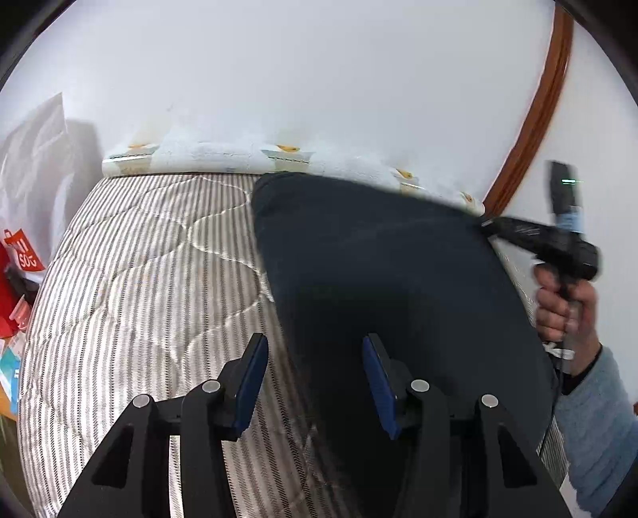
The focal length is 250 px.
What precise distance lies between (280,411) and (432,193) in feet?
1.911

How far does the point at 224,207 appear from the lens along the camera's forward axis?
281 mm

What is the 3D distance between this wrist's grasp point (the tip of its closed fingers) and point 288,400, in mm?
57

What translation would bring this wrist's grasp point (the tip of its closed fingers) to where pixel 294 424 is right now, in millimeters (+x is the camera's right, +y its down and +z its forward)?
(-14, 62, 12)

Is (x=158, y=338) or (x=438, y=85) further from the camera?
(x=438, y=85)

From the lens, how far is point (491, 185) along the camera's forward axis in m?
0.576

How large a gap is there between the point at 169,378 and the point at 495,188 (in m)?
0.839

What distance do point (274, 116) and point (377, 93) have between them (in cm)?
21.3

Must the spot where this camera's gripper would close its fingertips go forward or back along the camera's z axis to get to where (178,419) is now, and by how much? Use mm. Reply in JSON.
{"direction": "back", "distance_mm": 67}

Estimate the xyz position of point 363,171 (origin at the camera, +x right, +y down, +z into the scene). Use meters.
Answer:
(0.095, -0.216, 0.468)

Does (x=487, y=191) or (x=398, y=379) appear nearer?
(x=398, y=379)

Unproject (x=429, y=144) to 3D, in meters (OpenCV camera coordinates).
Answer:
(0.271, -0.318, 0.487)

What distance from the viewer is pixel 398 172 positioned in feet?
1.676

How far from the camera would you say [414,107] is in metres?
0.422

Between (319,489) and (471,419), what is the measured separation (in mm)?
112

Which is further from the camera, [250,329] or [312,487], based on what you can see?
[250,329]

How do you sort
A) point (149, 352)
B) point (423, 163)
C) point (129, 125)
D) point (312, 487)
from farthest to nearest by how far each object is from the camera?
point (423, 163), point (129, 125), point (149, 352), point (312, 487)

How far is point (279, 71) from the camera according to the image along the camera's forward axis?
0.313 metres

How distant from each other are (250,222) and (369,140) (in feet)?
1.151

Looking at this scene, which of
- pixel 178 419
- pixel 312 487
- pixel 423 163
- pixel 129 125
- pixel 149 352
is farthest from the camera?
pixel 423 163

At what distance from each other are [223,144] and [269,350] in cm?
37.2

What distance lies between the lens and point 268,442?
0.129 m

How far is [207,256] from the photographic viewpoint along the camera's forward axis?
221 millimetres

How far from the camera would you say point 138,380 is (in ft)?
0.416

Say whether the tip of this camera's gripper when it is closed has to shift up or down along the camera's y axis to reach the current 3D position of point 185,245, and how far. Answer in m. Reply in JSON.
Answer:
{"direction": "up", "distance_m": 0.066}

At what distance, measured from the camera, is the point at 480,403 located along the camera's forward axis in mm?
64

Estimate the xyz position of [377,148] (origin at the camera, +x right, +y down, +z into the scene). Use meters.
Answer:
(0.135, -0.282, 0.479)
